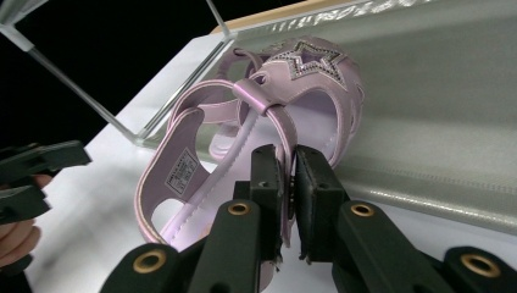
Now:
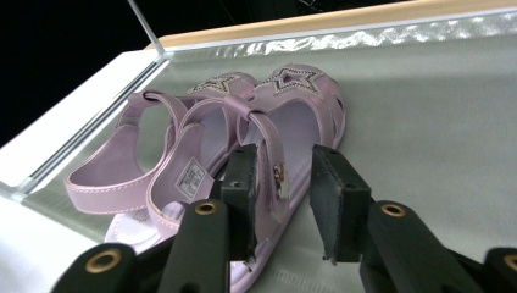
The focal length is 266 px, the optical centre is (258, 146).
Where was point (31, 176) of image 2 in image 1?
[145, 128]
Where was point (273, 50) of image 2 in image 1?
[321, 21]
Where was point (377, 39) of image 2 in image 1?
[409, 1]
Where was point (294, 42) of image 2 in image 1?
[338, 12]
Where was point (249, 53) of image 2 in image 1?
[300, 25]
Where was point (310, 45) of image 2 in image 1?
[352, 13]
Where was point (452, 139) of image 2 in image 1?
[460, 68]
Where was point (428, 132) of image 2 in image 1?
[441, 66]
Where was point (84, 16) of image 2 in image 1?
[157, 13]
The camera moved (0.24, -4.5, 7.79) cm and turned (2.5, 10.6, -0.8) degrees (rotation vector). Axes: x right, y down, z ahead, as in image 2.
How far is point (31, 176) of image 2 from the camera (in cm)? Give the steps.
In image 1: (145, 128)
Lens distortion: small
Without the rotation = (145, 128) rotated by (-2.5, -10.6, 0.8) degrees = (82, 136)
Parallax in x = 82 - 31 = 51 px
Pixels from centre = 82 - 258 = -176 px
Depth = (focal length * move right - pixels from centre * move ahead) / parallax = (266 * 0.24 - (-176) * 7.79) / 51 = (63.84 - (-1371.04)) / 51 = 1434.88 / 51 = 28.1 cm
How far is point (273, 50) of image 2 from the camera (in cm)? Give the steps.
In image 1: (321, 21)
Lens distortion: small
Without the rotation = (321, 21) rotated by (-2.5, -10.6, 0.8) degrees = (272, 38)
Parallax in y = 38 - 50 = -12 px
Pixels from centre = 38 - 146 = -108 px
Depth = (focal length * move down - pixels from centre * move ahead) / parallax = (266 * (-4.5) - (-108) * 7.79) / (-12) = (-1197 - (-841.32)) / (-12) = -355.68 / (-12) = 29.6 cm
